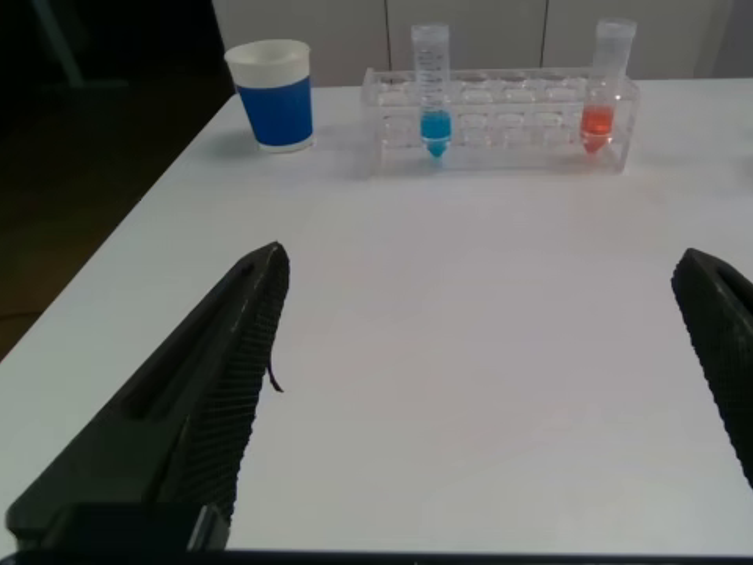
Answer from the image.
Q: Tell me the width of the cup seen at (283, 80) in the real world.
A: Around 64mm.
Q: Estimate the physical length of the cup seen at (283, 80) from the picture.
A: Around 106mm.
